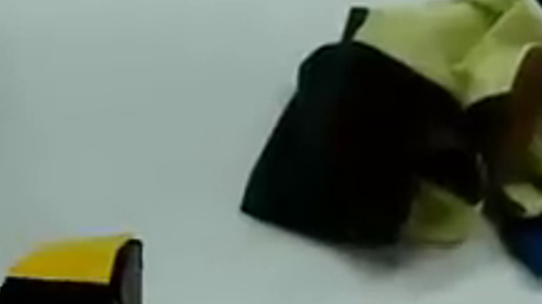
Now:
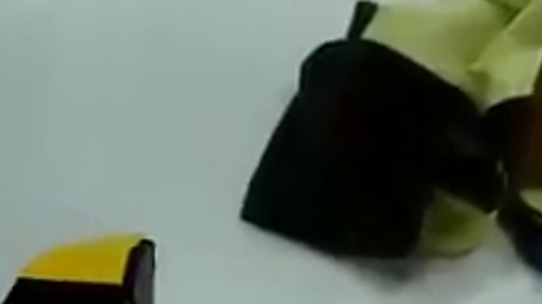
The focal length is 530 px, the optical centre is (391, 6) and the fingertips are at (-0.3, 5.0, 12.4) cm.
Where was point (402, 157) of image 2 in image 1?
[391, 153]
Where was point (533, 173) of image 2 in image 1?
[515, 168]
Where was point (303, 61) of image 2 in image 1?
[301, 63]
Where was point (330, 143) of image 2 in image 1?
[328, 142]
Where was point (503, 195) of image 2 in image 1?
[483, 188]
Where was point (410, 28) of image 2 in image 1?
[399, 31]
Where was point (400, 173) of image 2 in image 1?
[390, 168]
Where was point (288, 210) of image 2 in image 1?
[286, 204]
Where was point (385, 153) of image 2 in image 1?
[375, 147]
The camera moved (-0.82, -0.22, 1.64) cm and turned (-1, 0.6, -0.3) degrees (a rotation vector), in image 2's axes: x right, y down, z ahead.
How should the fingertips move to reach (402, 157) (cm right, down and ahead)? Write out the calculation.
In image 1: (391, 153)
Lens distortion: too large to triangulate
Depth ≈ 21.8 cm
Right of the camera ≈ 0.5 cm
Down from the camera ≈ 6.4 cm
From the fingertips = (right, down, depth) − fingertips = (0.5, 6.4, 21.8) − (-0.3, 5.0, 12.4) = (0.8, 1.4, 9.4) cm
Between the fingers? no
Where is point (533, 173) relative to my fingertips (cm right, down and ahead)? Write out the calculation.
In image 1: (515, 168)
Lens distortion: too large to triangulate
Depth ≈ 21.2 cm
Right of the camera ≈ 6.0 cm
Down from the camera ≈ 7.1 cm
From the fingertips = (right, down, depth) − fingertips = (6.0, 7.1, 21.2) − (-0.3, 5.0, 12.4) = (6.3, 2.1, 8.8) cm
Between the fingers? no
